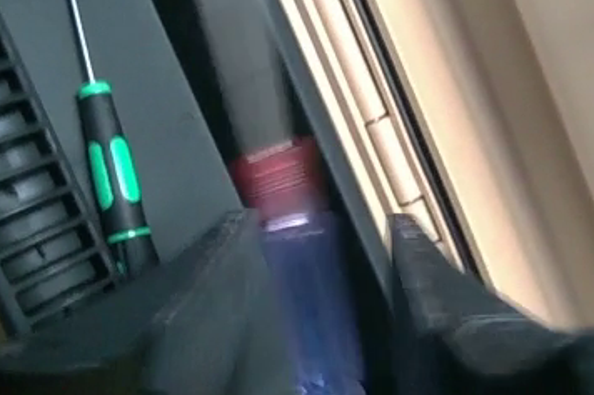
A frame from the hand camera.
Q1. Estimate the straight-line distance from the gripper tips to the screwdriver at pixel (112, 170).
(A) 9cm
(B) 5cm
A1. (A) 9cm

